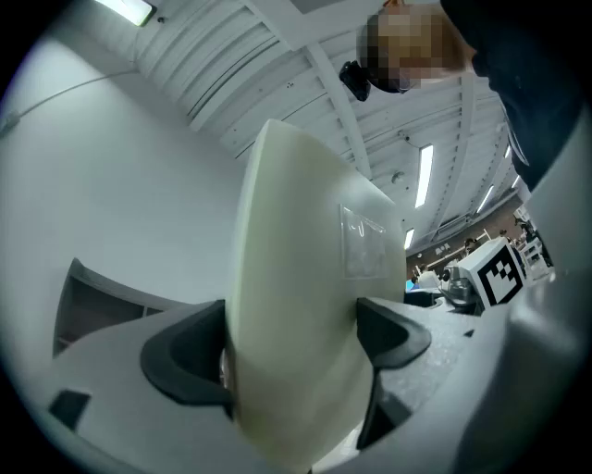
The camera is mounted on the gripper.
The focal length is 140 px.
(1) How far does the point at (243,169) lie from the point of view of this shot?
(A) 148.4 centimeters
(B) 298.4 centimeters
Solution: (A) 148.4 centimeters
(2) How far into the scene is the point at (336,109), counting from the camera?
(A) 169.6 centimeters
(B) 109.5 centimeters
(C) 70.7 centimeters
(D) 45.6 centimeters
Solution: (B) 109.5 centimeters
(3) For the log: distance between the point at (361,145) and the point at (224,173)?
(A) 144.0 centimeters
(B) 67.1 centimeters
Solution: (A) 144.0 centimeters
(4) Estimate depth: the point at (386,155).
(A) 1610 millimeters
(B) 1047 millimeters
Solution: (A) 1610 millimeters
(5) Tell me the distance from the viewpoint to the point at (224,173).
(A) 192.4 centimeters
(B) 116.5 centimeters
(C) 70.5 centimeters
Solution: (B) 116.5 centimeters
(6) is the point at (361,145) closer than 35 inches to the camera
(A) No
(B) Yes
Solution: (A) No
